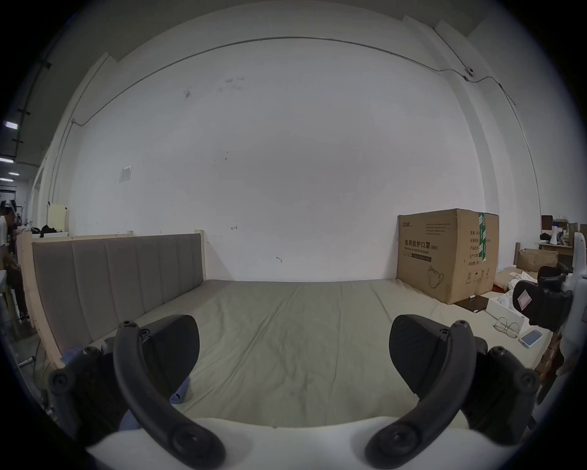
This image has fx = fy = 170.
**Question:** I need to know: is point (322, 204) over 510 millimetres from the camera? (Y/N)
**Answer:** Y

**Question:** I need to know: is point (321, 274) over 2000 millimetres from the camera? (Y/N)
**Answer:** N

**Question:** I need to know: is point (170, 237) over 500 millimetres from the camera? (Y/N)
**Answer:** Y

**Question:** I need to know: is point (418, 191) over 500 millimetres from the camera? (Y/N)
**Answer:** Y

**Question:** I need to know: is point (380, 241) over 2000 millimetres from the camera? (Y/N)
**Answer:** N

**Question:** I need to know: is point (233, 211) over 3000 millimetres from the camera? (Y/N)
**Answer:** N

